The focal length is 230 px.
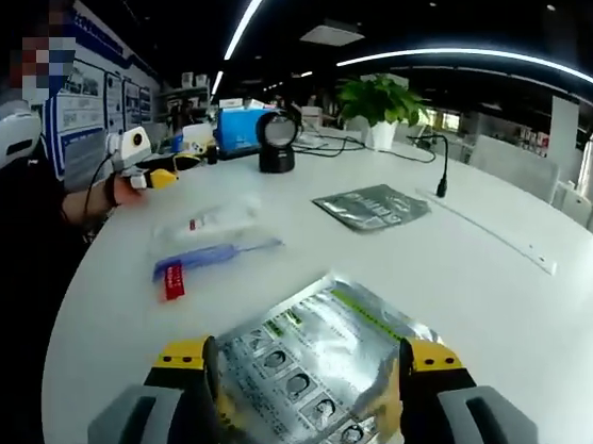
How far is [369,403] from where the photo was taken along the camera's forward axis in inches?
3.22

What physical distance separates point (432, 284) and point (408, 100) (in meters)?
0.76

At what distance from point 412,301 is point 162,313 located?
201 mm

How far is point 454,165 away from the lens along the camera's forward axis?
66.3 centimetres

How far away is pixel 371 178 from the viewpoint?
1.489 ft

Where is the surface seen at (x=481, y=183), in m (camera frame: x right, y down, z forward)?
(0.531, -0.121, 0.486)

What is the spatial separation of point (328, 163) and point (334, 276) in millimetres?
426

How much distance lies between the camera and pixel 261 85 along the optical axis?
5.37 meters

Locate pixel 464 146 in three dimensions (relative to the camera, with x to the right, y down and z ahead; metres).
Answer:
(2.864, -1.371, 2.956)

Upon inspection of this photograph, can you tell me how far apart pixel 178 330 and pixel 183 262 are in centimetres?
7.4

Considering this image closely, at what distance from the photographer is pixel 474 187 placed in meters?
0.44

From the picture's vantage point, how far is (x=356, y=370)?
101mm

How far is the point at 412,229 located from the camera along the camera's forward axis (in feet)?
0.85

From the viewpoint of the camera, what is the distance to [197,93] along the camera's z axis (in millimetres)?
4746

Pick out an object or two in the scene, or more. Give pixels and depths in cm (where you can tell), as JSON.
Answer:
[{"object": "grey pouch", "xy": [371, 206], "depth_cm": 31.3}, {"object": "blue packet", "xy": [213, 258], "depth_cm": 19.9}, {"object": "silver foil sheet pack", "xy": [314, 370], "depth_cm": 10.4}, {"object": "table", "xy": [474, 279], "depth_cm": 17.0}, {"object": "clear bag", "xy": [213, 223]}]

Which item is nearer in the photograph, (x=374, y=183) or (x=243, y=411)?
(x=243, y=411)

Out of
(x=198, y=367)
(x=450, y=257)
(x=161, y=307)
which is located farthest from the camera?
(x=450, y=257)

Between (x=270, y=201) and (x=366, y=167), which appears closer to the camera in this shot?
(x=270, y=201)
